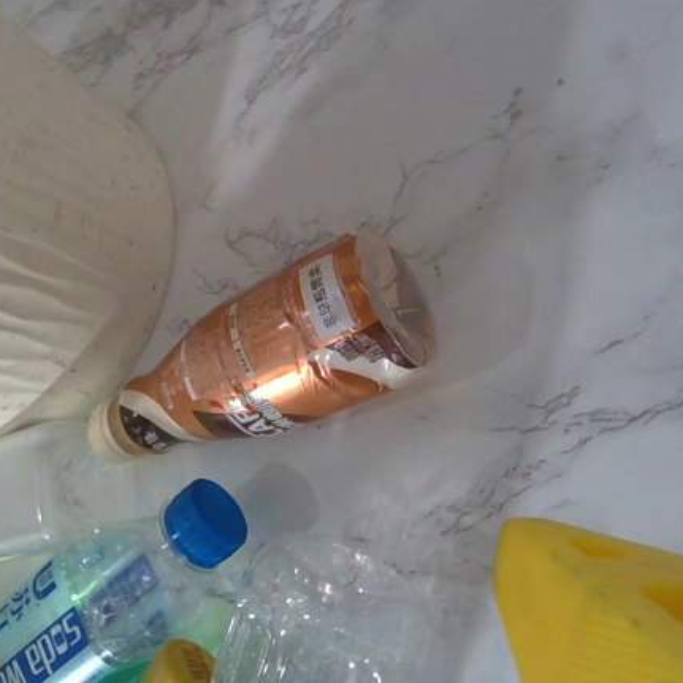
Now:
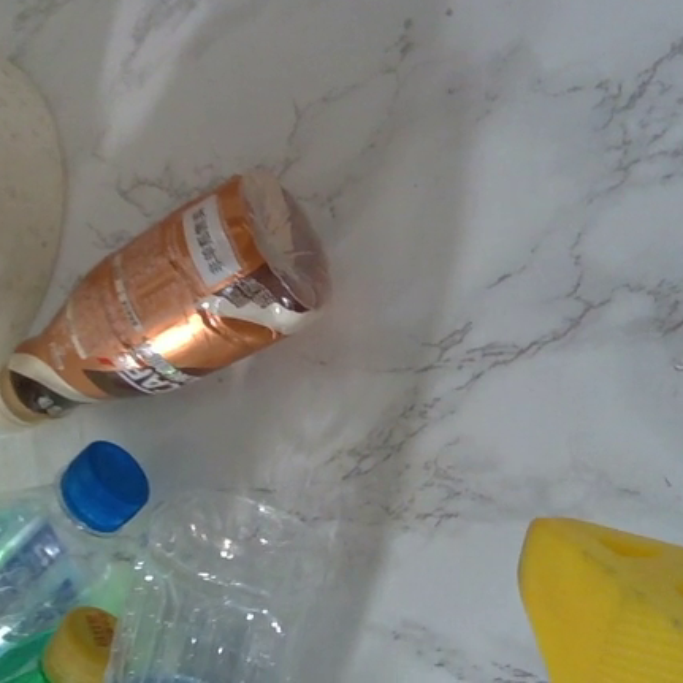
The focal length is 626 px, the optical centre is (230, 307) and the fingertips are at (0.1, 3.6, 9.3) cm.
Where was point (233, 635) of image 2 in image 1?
[335, 681]
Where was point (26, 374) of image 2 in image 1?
[135, 410]
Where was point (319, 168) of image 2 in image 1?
[425, 227]
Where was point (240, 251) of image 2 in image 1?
[354, 308]
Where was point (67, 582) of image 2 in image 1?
[159, 612]
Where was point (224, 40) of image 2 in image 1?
[333, 102]
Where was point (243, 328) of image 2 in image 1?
[351, 380]
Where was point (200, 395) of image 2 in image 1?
[298, 440]
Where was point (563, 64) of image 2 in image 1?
[681, 134]
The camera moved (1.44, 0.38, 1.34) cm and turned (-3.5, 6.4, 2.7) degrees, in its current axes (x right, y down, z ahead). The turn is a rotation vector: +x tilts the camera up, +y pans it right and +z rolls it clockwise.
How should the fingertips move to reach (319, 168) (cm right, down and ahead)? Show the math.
Same point in image 1: (425, 227)
Lens distortion: small, but there's too little parallax to triangulate reliably
Depth ≈ 25.4 cm
Right of the camera = (x - centre x) × depth / focal length = (319 - 230) × 25.4 / 626 = 3.6 cm
Down from the camera = (y - centre y) × depth / focal length = (168 - 307) × 25.4 / 626 = -5.6 cm
From the fingertips = (right, down, depth) - fingertips = (3.6, -5.6, 25.4) - (0.1, 3.6, 9.3) = (3.5, -9.2, 16.1) cm
Between the fingers? no
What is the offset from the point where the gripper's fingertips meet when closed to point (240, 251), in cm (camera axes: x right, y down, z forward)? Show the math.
Same point in image 1: (354, 308)
Lens distortion: small
With the camera's turn undone = (354, 308) rotated by (3.5, -6.4, -2.7) degrees = (282, 266)
Disparity in x = 282 - 240 = 42 px
Pixels from centre = 282 - 230 = 52 px
Depth = (focal length × move right - pixels from centre × move ahead) / disparity = (626 × 1.44 - 52 × 1.34) / 42 = (901.44 - 69.68) / 42 = 831.76 / 42 = 19.8 cm
Right of the camera = (x - centre x) × depth / focal length = (240 - 230) × 19.8 / 626 = 0.3 cm
Down from the camera = (y - centre y) × depth / focal length = (251 - 307) × 19.8 / 626 = -1.8 cm
From the fingertips = (right, down, depth) - fingertips = (0.3, -1.8, 19.8) - (0.1, 3.6, 9.3) = (0.2, -5.4, 10.5) cm
Between the fingers? no
